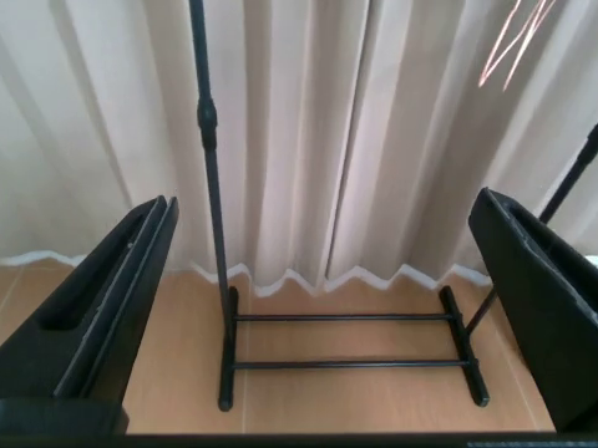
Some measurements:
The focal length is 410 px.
Verify: the spot at pixel [241, 250] has smaller depth from the camera than the spot at pixel [410, 51].
[A] Yes
[B] No
B
The spot at pixel [581, 136] is how far from the spot at pixel [410, 51]?
[A] 536 mm
[B] 877 mm
[C] 1433 mm
[D] 2342 mm
A
Could you estimate how far the spot at pixel [581, 136] is from the camera?
[A] 1066 mm
[B] 2112 mm
[C] 2972 mm
[D] 1501 mm
A
What's farther from the viewpoint: the spot at pixel [359, 342] or the spot at pixel [150, 402]?
[A] the spot at pixel [150, 402]
[B] the spot at pixel [359, 342]
B
Need depth of the spot at pixel [379, 200] from the camera.
[A] 630 mm
[B] 319 mm
[C] 1247 mm
C
Let me know the depth of the spot at pixel [427, 34].
[A] 595 mm
[B] 870 mm
B
How far is the spot at pixel [427, 34] to the spot at pixel [379, 200]?
[A] 958 mm
[B] 3440 mm
[C] 506 mm
[D] 1816 mm
C
How far is the spot at pixel [241, 250] away from the spot at pixel [359, 342]?
[A] 493 mm
[B] 308 mm
A
